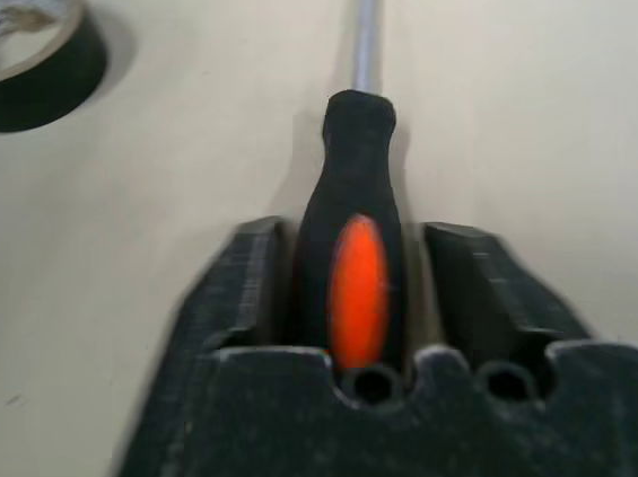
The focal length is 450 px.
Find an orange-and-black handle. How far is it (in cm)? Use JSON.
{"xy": [349, 279], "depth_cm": 8.5}
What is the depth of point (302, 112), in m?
0.13
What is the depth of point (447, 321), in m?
0.09
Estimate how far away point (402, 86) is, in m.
0.13
